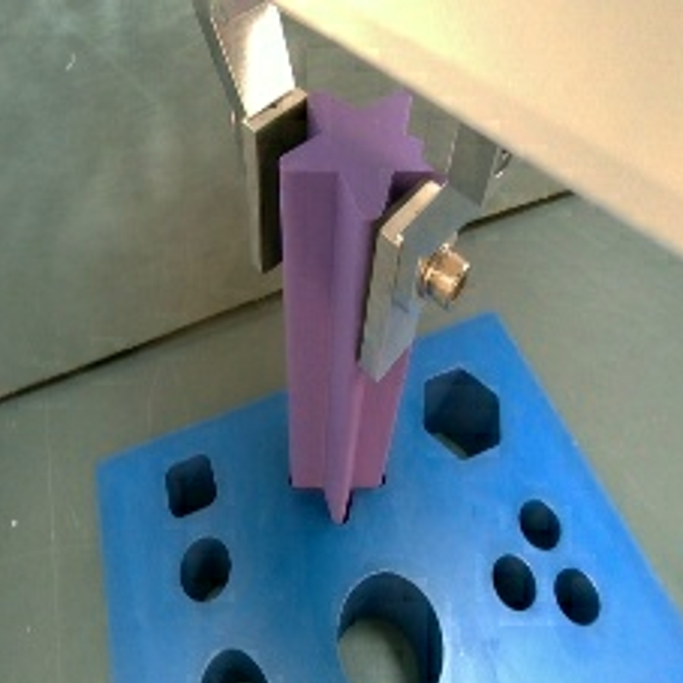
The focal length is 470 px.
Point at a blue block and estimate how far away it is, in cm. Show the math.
Location: (540, 633)
Endpoints: (103, 543), (633, 543)
Apparent size = 633 - 103 = 530 px
True size ≈ 24.0 cm
Distance = focal length × true size / apparent size = 470 × 24.0 / 530 = 21.3 cm
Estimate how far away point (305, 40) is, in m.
0.32
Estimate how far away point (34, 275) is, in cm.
30.2
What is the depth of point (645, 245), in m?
0.37
